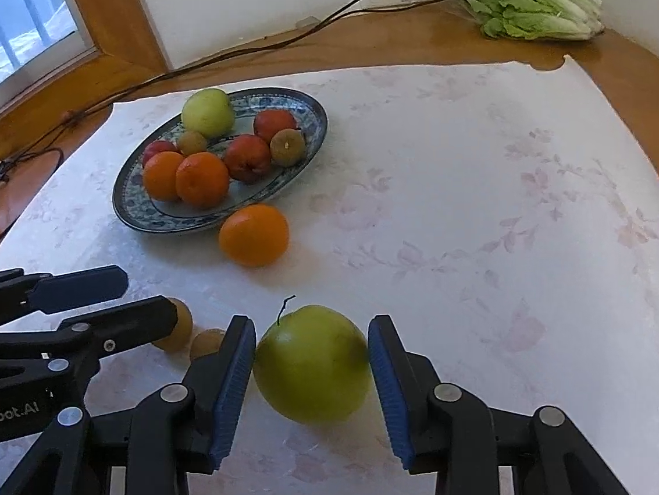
the orange seen at (x=256, y=232) real width:
35 millimetres
estimated depth of the orange seen at (x=256, y=232):
180 millimetres
